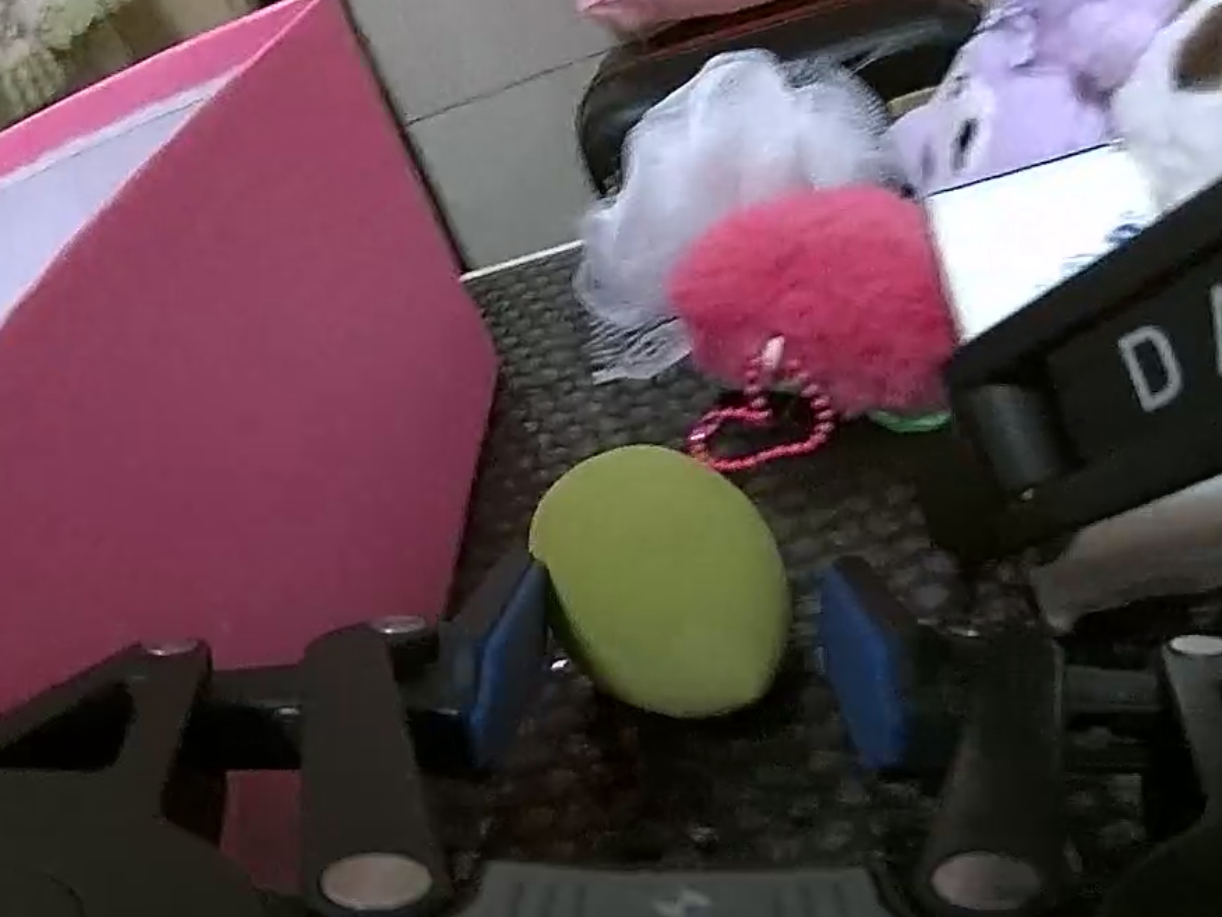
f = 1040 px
### Not the length, the width: how wide is the green egg-shaped sponge, in centimetres? Leave out the unit.
3.3

### Which is farther from the spot the photo was taken from, the black suitcase or the green egg-shaped sponge?
black suitcase

### Give me the range from the camera to the pink box seen at column 161, row 366. [centimetres] Leave out the unit.
13.2

